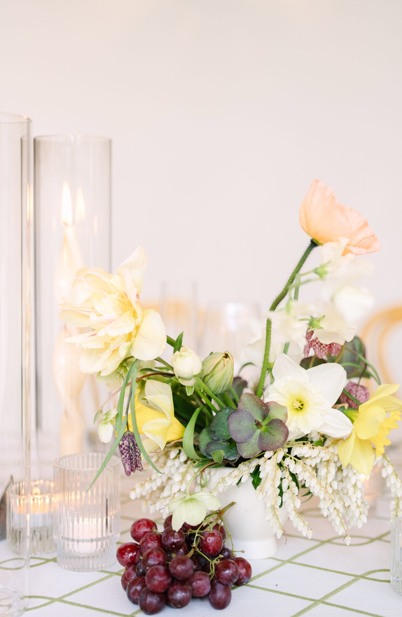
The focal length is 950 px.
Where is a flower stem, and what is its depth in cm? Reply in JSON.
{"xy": [274, 306], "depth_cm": 81.4}
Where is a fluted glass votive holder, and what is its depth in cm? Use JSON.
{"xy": [85, 511], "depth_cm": 84.5}
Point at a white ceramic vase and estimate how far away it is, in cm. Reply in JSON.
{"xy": [246, 518], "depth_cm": 86.1}
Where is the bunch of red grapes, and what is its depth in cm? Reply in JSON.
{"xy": [177, 569], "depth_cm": 74.4}
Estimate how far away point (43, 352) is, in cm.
92.5
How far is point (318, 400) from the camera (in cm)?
81.6
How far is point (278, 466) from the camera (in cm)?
82.8
